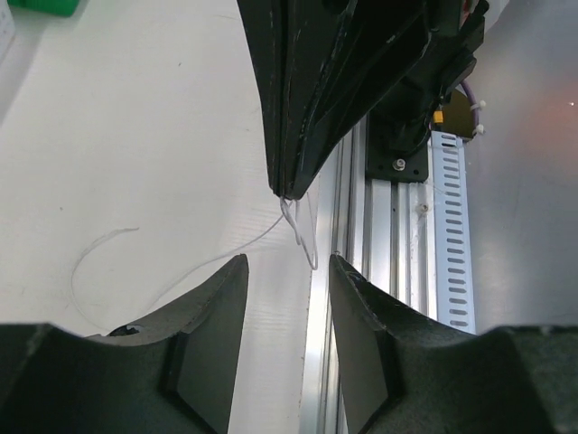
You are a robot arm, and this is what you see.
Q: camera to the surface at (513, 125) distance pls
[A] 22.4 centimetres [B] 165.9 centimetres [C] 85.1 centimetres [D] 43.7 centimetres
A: [D]
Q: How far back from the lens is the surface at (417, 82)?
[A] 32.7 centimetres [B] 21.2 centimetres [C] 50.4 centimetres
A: [A]
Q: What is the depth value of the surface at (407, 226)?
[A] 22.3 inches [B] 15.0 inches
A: [B]
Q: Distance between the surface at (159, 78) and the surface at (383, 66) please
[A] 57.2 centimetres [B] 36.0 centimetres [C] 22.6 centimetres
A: [B]
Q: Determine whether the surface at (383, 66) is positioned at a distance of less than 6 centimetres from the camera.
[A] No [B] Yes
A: [A]
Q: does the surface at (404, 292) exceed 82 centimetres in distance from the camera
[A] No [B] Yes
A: [A]
